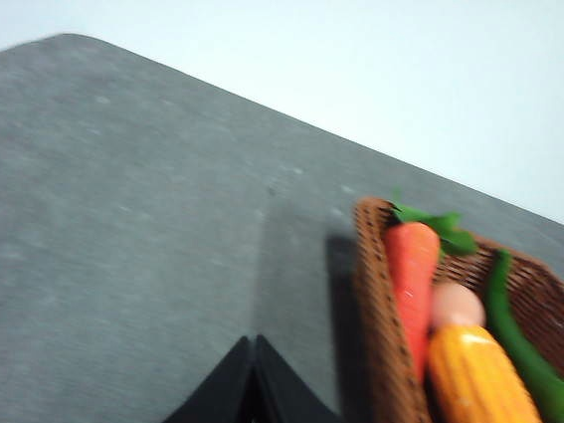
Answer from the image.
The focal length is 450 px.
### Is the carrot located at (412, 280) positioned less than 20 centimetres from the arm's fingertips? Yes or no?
no

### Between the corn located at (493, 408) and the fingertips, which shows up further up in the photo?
In the photo, the fingertips appear further up.

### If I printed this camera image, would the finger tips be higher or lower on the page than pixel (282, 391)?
In the camera image, the finger tips appear higher than pixel (282, 391).

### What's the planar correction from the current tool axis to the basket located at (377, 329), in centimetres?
The in-plane displacement from the gripper axis to the basket located at (377, 329) amounts to 7.1 centimetres right and 6.9 centimetres down.

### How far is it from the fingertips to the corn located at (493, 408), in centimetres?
My estimate: 18.9 centimetres.

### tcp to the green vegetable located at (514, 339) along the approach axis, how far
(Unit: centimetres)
Around 19.4 centimetres forward.

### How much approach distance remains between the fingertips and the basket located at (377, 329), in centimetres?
12.1 centimetres or so.

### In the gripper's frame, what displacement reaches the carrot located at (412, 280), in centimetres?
It's 11.5 centimetres right, 7.2 centimetres down and 19.3 centimetres forward in the gripper's frame.

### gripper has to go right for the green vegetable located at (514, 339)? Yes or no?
yes

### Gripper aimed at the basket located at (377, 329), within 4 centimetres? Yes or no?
no

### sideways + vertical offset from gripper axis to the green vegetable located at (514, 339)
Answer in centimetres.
Shift 19.9 centimetres right and 12.3 centimetres down.

